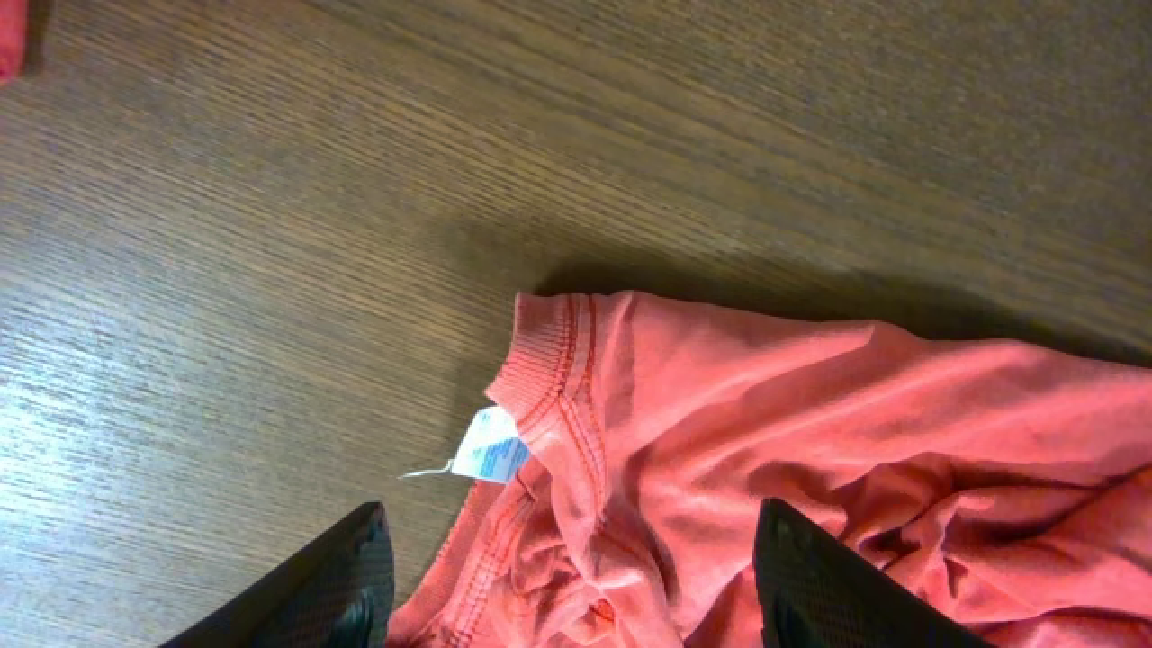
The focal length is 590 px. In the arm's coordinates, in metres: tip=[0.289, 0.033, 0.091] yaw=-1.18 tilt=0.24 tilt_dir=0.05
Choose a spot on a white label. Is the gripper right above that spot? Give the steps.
White label: pixel (490, 459)
Going straight down, the gripper lands at: (553, 380)
Gap right in the picture ≈ -0.020 m
Gap up in the picture ≈ -0.035 m
Picture right, in the arm's axes = (cos(yaw), sin(yaw)) = (cos(-1.18), sin(-1.18)) = (0.381, -0.925)
Picture up, in the arm's axes = (-sin(yaw), cos(yaw)) = (0.925, 0.381)
Move = gap right × picture right + gap up × picture up = -0.020 × (0.381, -0.925) + (-0.035) × (0.925, 0.381) = (-0.040, 0.005) m
Goal = tip + move = (0.289, 0.033) + (-0.040, 0.005) = (0.249, 0.038) m
Length of the move = √((-0.040)² + 0.005²) = 0.040 m
Lined up (within 0.02 m)? 0.040 ≥ 0.02, so no
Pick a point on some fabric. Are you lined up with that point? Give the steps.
Fabric: pixel (958, 450)
Going straight down, the gripper lands at: (553, 380)
Gap right in the picture ≈ 0.139 m
Gap up in the picture ≈ -0.031 m
Picture right, in the arm's axes = (cos(yaw), sin(yaw)) = (cos(-1.18), sin(-1.18)) = (0.381, -0.925)
Picture up, in the arm's axes = (-sin(yaw), cos(yaw)) = (0.925, 0.381)
Move = gap right × picture right + gap up × picture up = 0.139 × (0.381, -0.925) + (-0.031) × (0.925, 0.381) = (0.024, -0.140) m
Goal = tip + move = (0.289, 0.033) + (0.024, -0.140) = (0.313, -0.107) m
Length of the move = √(0.024² + (-0.140)²) = 0.142 m
Lined up (within 0.02 m)? 0.142 ≥ 0.02, so no
